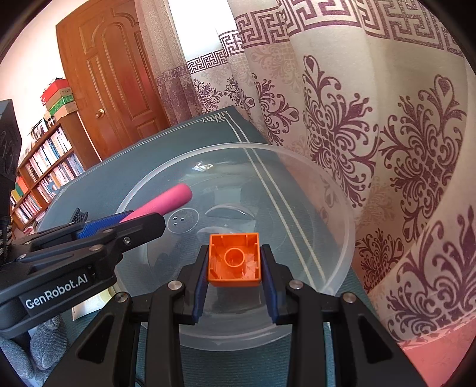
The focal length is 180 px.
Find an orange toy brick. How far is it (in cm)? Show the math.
Pixel: (233, 259)
Edges: (233, 233), (234, 287)
Size in pixels = sqrt((234 - 233)^2 + (287 - 233)^2) = 54 px
True size: about 3.4 cm
Distance = focal length * true size / size in pixels = 180 * 3.4 / 54 = 11.3 cm
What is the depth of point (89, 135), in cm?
106.5
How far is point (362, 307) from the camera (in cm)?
5.5
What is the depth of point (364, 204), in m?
0.13
